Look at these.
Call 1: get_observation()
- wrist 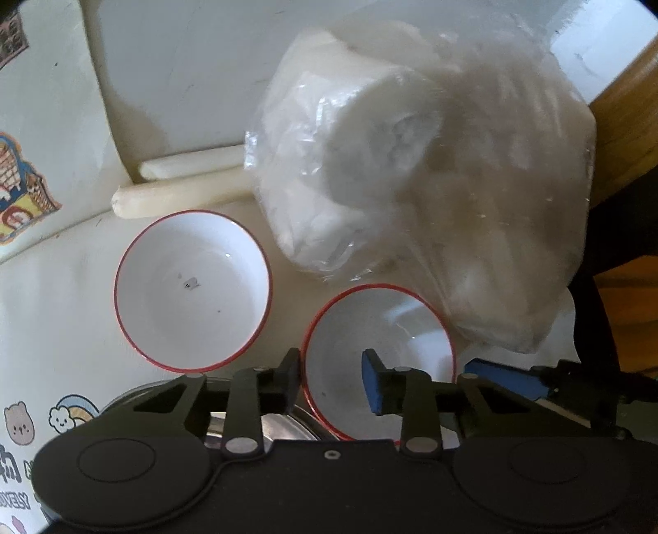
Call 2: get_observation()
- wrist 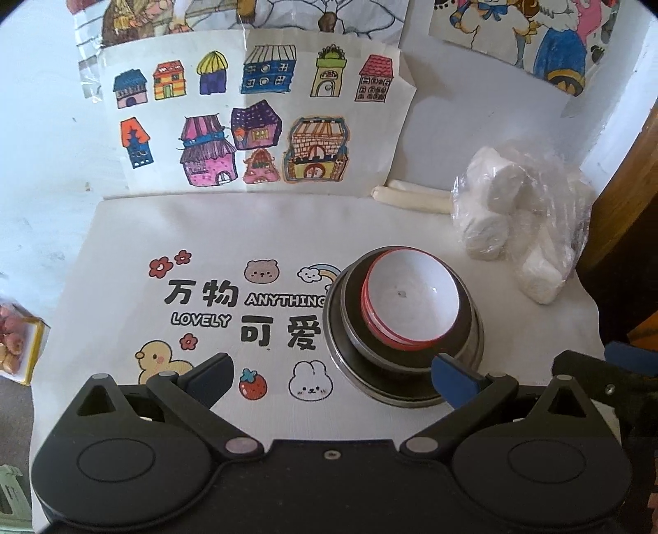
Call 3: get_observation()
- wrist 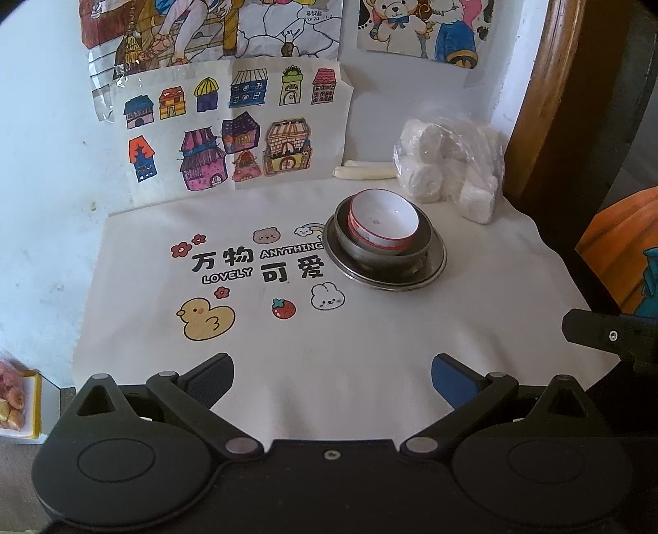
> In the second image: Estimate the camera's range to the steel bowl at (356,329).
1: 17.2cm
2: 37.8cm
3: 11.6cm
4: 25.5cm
4
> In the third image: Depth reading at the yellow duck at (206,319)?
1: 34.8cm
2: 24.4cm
1
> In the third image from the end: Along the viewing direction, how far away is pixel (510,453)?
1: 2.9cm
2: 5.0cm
2
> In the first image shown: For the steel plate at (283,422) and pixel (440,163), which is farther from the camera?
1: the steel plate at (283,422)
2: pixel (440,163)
1
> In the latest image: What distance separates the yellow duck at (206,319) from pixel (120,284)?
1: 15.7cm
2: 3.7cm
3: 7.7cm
1
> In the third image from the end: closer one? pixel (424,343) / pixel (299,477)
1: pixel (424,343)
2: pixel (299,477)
2
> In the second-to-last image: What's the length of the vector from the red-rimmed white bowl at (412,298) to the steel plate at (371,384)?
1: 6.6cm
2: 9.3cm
2
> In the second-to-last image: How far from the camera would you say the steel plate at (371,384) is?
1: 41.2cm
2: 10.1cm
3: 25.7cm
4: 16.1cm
3
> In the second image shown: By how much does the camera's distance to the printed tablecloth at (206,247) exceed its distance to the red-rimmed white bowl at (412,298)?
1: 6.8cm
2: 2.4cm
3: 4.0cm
1
